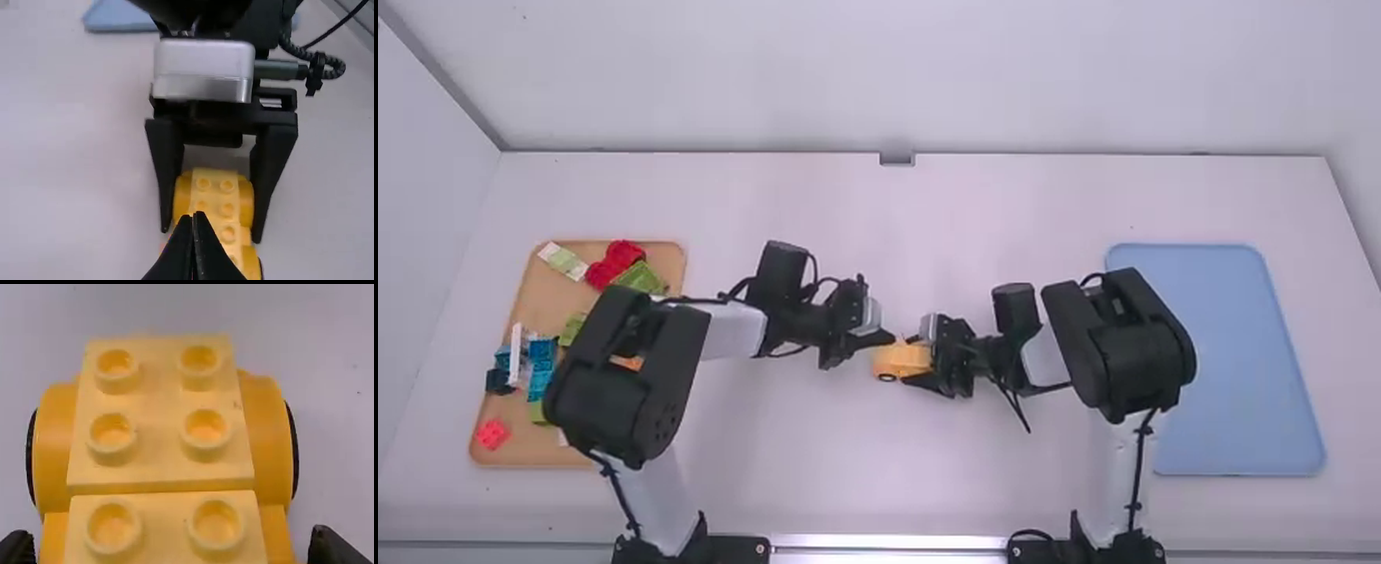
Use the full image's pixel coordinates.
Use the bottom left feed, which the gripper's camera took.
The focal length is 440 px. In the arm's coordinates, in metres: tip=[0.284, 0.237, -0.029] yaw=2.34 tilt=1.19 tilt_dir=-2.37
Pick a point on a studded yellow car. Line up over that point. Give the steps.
Studded yellow car: pixel (154, 422)
Where the gripper would land: (169, 554)
Offset right in the image ≈ -0.002 m
Offset up in the image ≈ 0.013 m
Image right, in the arm's axes = (cos(yaw), sin(yaw)) = (cos(2.34), sin(2.34)) = (-0.696, 0.718)
Image up, in the arm's axes = (-sin(yaw), cos(yaw)) = (-0.718, -0.696)
Move = offset right * image right + offset up * image up = -0.002 * (-0.696, 0.718) + 0.013 * (-0.718, -0.696) = (-0.008, -0.010) m
New position = tip + move = (0.284, 0.237) + (-0.008, -0.010) = (0.276, 0.227) m
Distance to move = sqrt((-0.008)^2 + (-0.010)^2) = 0.013 m
Already lined up (within 0.02 m)? 0.013 < 0.02, so yes
